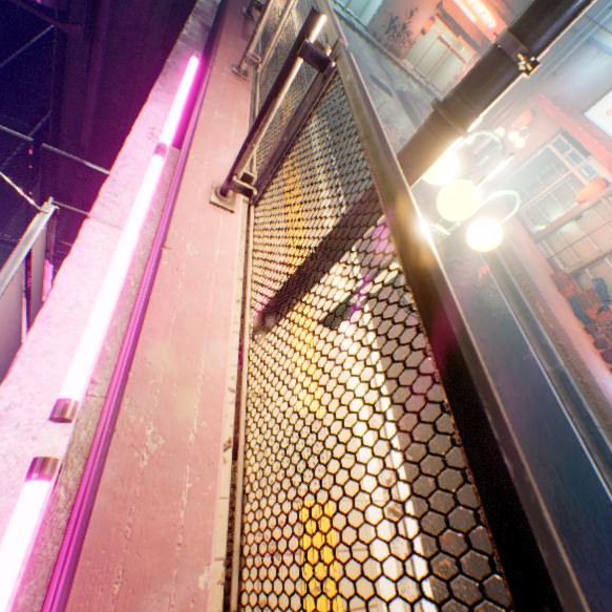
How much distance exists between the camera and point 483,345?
21.4ft

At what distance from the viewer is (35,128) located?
1217 centimetres

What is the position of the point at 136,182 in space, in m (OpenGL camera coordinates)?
(-1.64, 1.20, -3.22)

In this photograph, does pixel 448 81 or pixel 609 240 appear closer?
pixel 609 240

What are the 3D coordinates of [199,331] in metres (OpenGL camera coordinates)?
(-0.58, -0.14, -1.83)

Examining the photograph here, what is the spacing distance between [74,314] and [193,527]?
5.47ft

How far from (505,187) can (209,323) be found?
18380mm

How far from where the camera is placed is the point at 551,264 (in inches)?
511

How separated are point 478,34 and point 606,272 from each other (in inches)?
784

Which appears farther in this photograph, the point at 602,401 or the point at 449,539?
the point at 602,401

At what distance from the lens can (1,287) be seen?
263cm

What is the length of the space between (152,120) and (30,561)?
411 centimetres

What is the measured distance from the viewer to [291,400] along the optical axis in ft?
10.3

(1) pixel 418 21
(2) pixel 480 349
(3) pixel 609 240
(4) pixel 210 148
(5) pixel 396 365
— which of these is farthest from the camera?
(1) pixel 418 21

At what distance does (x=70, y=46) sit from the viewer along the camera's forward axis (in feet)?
23.1

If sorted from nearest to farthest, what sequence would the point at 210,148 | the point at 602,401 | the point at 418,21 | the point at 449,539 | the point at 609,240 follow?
the point at 210,148
the point at 449,539
the point at 602,401
the point at 609,240
the point at 418,21

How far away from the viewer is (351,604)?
2484 millimetres

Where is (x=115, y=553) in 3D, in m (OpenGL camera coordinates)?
(-0.66, -0.86, -1.18)

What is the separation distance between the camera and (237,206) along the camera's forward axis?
103 inches

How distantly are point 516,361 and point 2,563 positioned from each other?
793 centimetres

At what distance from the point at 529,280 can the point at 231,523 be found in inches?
451

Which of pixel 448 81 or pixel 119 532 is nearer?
pixel 119 532

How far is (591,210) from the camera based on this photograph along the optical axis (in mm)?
13376
